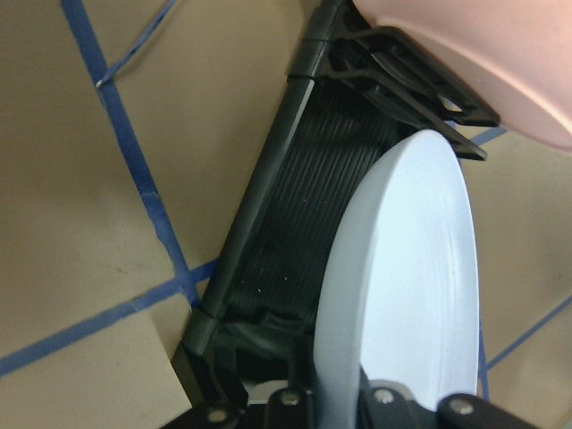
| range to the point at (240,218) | 24.9 centimeters |
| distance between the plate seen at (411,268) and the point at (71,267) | 18.1 centimeters |
